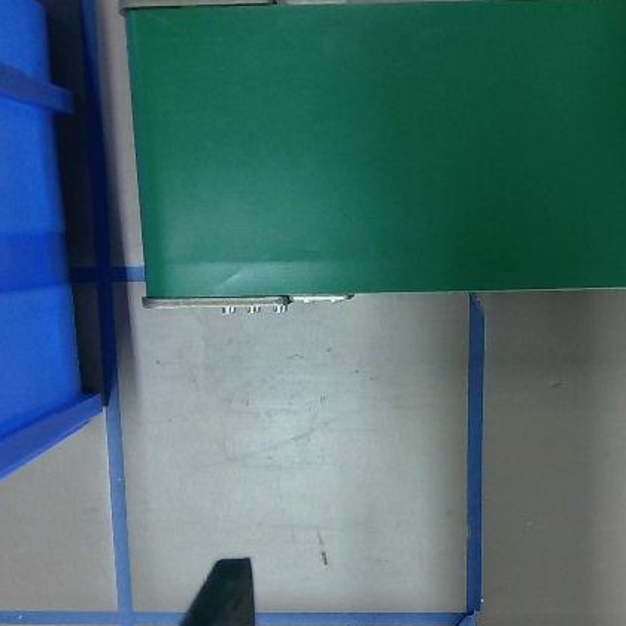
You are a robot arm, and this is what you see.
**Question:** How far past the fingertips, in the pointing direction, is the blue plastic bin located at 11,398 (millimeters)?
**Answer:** 208 mm from the fingertips.

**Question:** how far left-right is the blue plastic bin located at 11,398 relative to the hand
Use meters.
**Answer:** That's 0.231 m to the left.

